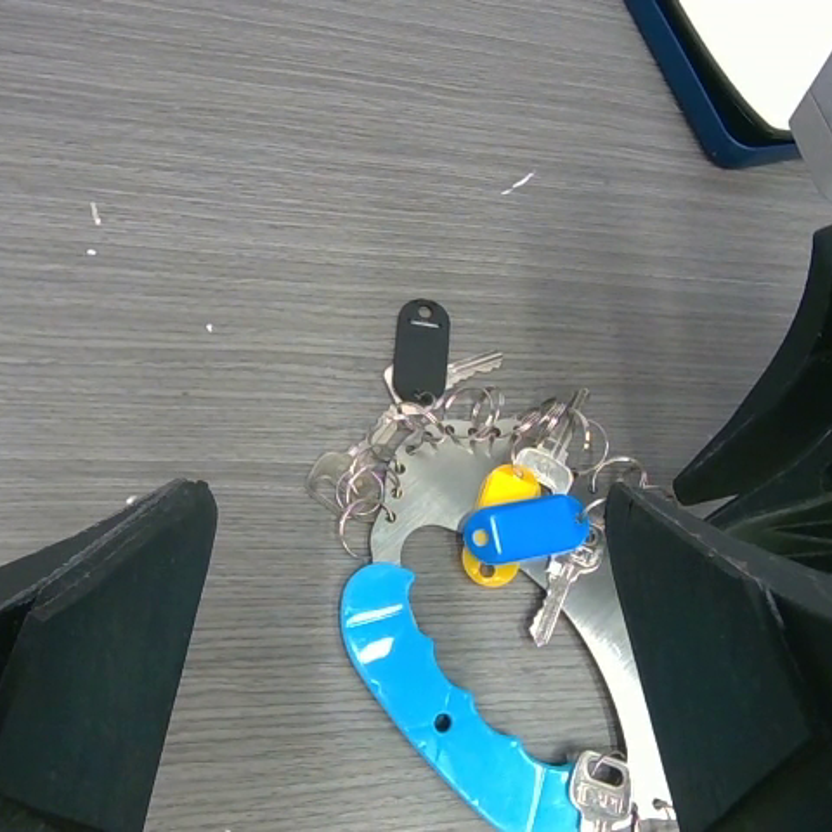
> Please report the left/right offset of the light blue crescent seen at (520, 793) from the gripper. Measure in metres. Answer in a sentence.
The left/right displacement of the light blue crescent seen at (520, 793) relative to the tool tip is 0.036 m to the right.
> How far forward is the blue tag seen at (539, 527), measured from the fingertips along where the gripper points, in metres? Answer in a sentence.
The along-axis distance from the fingertips to the blue tag seen at (539, 527) works out to 0.050 m.
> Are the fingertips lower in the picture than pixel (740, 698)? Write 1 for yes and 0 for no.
0.
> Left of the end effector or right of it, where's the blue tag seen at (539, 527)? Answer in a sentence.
To center on the blue tag seen at (539, 527), the arm must translate right.
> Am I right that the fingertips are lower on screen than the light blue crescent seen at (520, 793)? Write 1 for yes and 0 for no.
0.
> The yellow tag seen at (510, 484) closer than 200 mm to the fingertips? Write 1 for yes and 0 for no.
1
